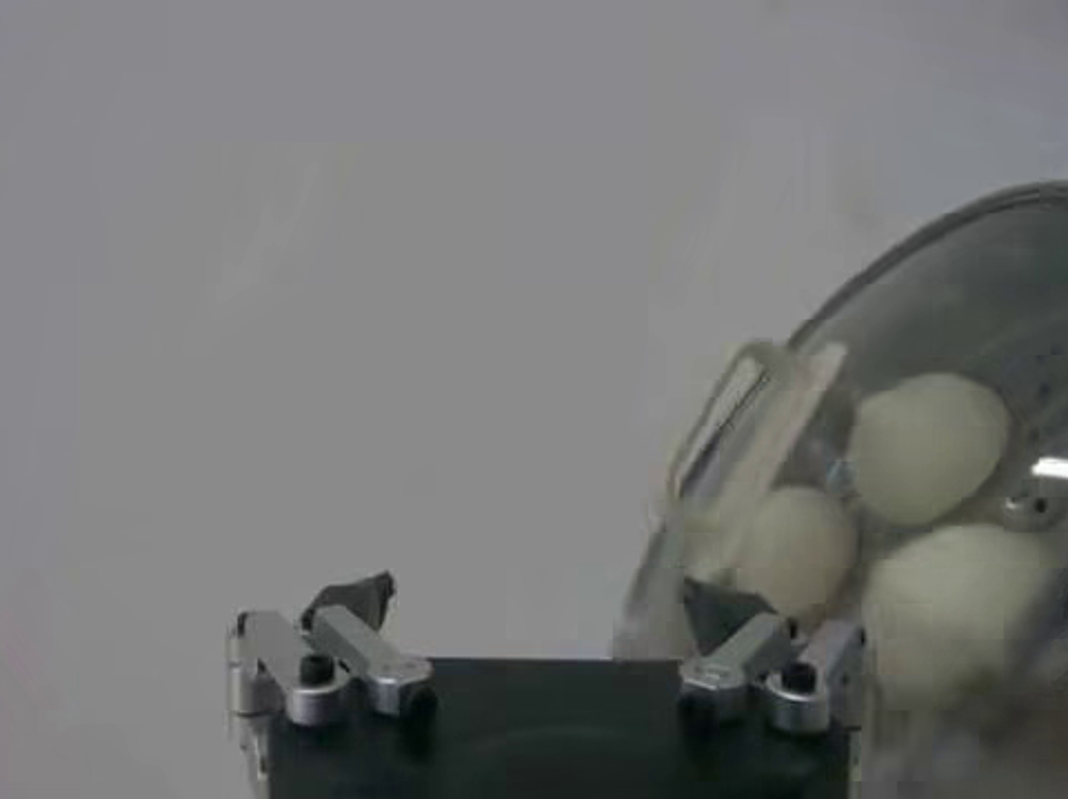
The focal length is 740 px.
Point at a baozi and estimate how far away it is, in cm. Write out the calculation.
Location: (929, 444)
Endpoints: (898, 385), (958, 506)
Size in the image = sqrt((958 - 898)^2 + (506 - 385)^2) = 135 px
Actual size: about 6.8 cm
Depth = focal length * actual size / size in the image = 740 * 6.8 / 135 = 37.3 cm
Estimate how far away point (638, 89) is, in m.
0.680
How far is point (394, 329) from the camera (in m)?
0.633
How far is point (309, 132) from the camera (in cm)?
63.5
